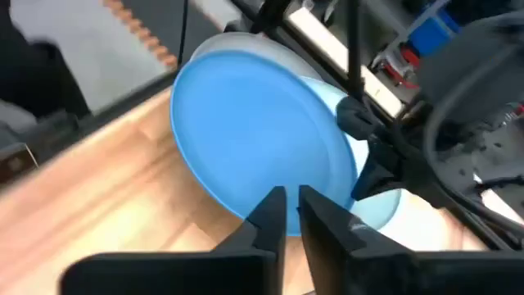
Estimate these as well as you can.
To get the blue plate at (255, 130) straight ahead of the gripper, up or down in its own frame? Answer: Down
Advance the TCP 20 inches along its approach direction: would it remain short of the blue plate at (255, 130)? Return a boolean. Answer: False
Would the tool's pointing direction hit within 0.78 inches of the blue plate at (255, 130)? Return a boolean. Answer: False
